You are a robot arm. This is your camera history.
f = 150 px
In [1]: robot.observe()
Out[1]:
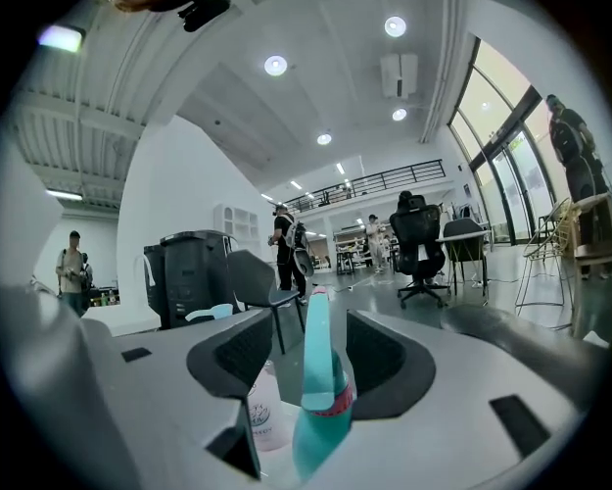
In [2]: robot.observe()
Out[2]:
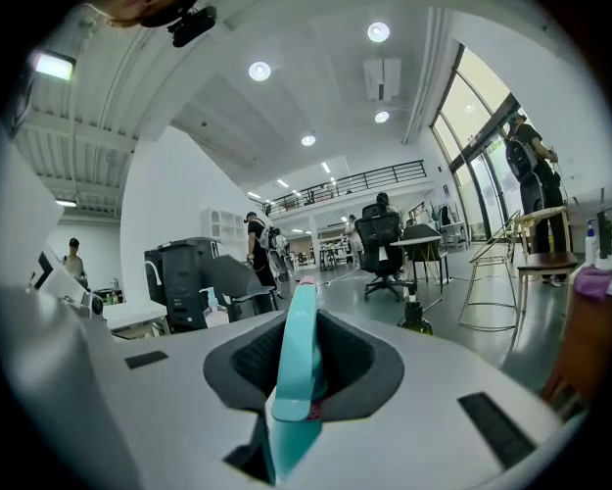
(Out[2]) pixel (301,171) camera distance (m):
6.8
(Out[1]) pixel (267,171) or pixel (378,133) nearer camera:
pixel (378,133)
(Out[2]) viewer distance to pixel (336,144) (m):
5.7
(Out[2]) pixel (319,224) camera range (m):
7.0
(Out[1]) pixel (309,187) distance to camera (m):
7.2
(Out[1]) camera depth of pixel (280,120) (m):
4.6
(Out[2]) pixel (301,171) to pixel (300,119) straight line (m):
2.4
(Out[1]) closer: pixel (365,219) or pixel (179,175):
pixel (179,175)
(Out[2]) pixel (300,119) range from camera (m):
4.7
